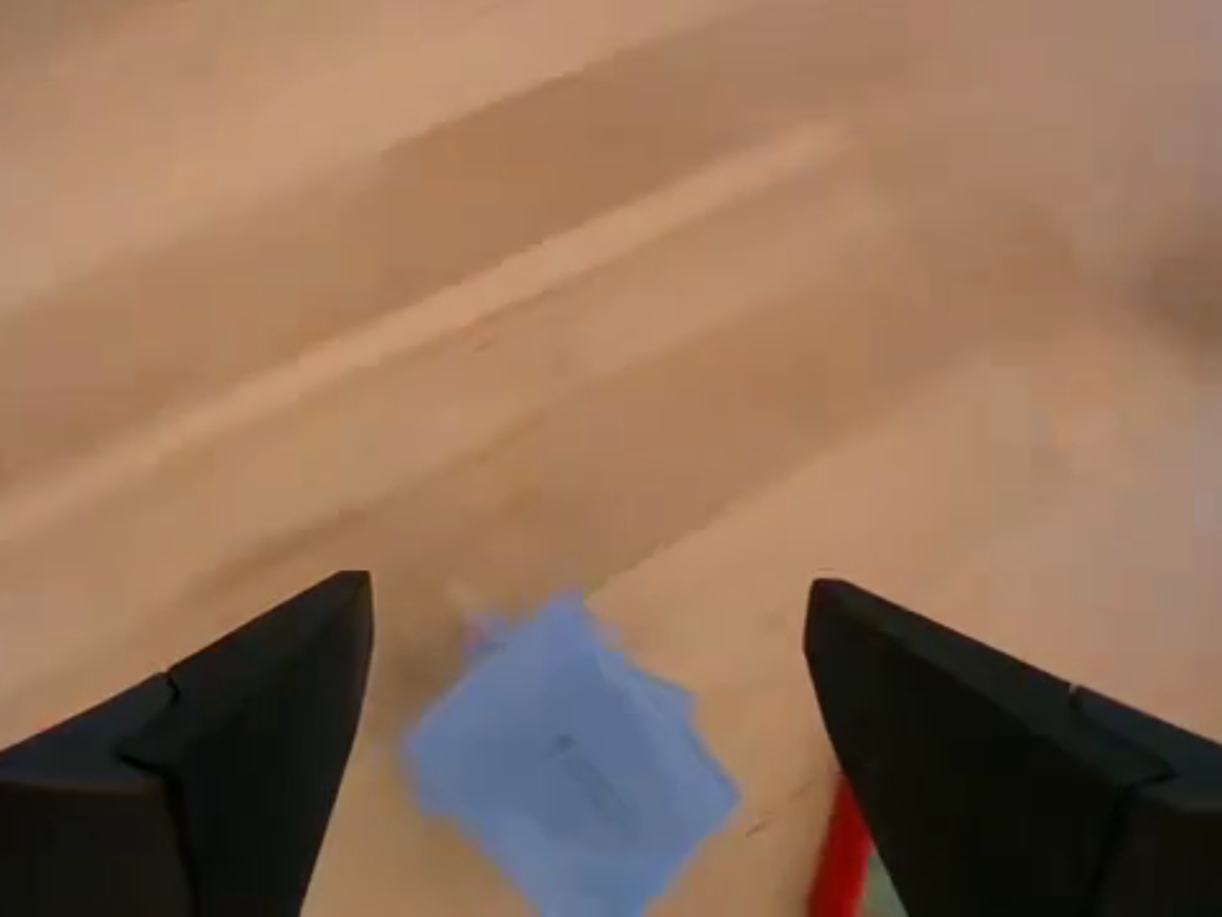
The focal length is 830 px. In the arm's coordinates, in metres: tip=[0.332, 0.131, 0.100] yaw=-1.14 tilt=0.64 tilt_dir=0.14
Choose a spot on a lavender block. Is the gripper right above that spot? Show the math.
Lavender block: at (563, 760)
Where the gripper would land: (504, 635)
Offset right in the picture: about 0.011 m
Offset up in the picture: about -0.023 m
Picture right, in the arm's axes = (cos(yaw), sin(yaw)) = (cos(-1.14), sin(-1.14)) = (0.418, -0.909)
Picture up, in the arm's axes = (-sin(yaw), cos(yaw)) = (0.909, 0.418)
Move = offset right * picture right + offset up * picture up = 0.011 * (0.418, -0.909) + (-0.023) * (0.909, 0.418) = (-0.016, -0.020) m
Target = tip + move = (0.332, 0.131) + (-0.016, -0.020) = (0.316, 0.111) m
Distance to move = sqrt((-0.016)^2 + (-0.020)^2) = 0.026 m
Lined up (within 0.02 m)? 0.026 >= 0.02, so no
